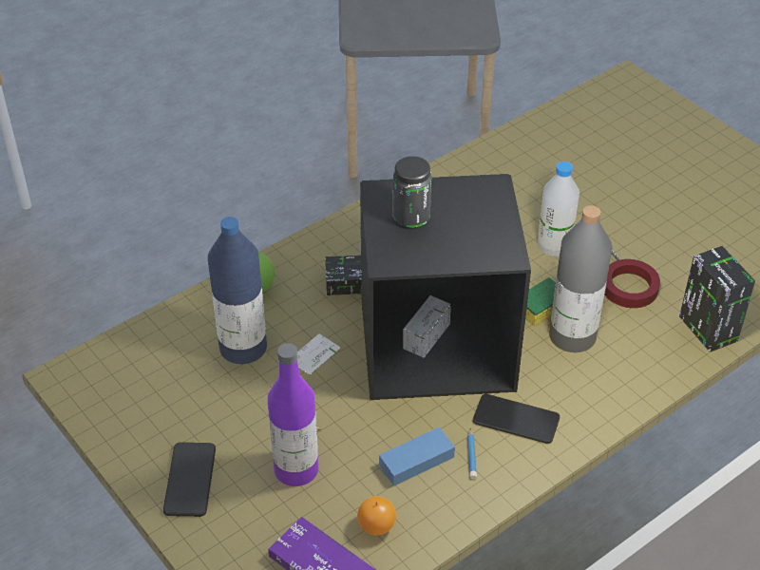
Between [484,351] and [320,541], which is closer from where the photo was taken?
[320,541]

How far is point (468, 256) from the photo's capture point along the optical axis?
7.099 feet

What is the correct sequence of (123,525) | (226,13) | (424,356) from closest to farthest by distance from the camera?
(424,356) → (123,525) → (226,13)

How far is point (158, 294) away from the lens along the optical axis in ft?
11.702

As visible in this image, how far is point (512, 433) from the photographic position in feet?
7.528

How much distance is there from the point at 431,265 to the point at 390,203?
0.163 m

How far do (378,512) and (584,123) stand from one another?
1.153 metres

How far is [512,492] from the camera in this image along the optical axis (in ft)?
7.259

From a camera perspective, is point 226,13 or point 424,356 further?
point 226,13

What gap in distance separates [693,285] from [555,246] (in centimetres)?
29.9

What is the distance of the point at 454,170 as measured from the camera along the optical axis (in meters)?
2.787

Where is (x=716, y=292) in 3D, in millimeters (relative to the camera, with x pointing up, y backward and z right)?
(-13, -2343, 596)

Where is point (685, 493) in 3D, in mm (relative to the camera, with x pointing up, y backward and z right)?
(-490, -3111, 718)

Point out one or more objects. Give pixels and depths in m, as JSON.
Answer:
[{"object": "box", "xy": [716, 298], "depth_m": 2.349}, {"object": "block", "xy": [416, 456], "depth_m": 2.227}]

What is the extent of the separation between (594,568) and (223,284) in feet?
2.938

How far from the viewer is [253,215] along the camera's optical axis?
3.786 m

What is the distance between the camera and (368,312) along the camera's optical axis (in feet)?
7.306

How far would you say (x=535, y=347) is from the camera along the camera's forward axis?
96.04 inches
